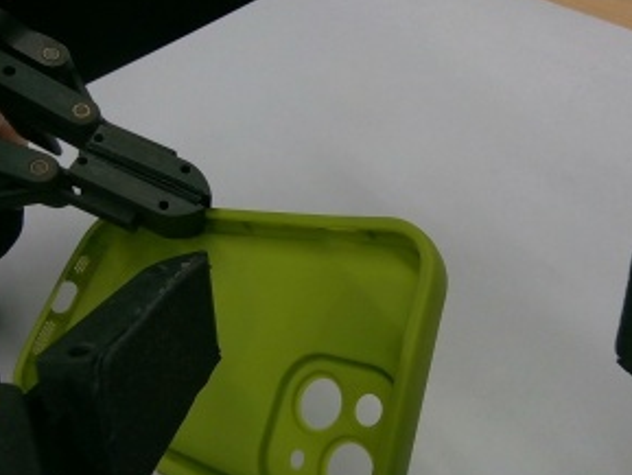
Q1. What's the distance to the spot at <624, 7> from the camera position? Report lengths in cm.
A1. 40.1 cm, roughly.

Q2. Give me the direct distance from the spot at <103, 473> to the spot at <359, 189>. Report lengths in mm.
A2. Around 264 mm.

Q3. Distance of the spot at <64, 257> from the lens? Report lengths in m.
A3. Close to 0.349 m.

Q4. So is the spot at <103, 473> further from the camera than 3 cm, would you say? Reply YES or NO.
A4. YES

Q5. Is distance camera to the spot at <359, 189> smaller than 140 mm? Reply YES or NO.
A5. NO

